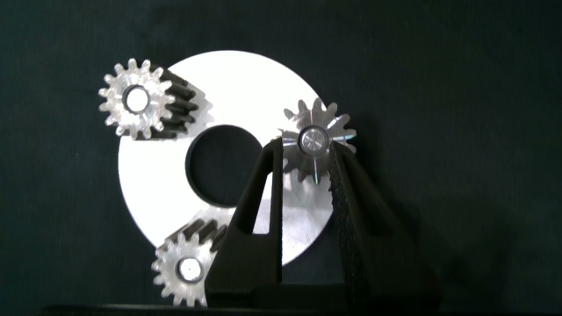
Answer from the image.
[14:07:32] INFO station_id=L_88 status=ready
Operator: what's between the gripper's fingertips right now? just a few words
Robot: a small toothed gear
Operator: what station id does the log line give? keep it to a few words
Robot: L_88
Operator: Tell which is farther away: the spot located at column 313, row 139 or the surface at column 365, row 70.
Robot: the surface at column 365, row 70
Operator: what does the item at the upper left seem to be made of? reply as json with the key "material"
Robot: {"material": "metal"}
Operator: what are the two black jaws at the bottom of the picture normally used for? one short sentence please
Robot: they're used to pick up and hold things.
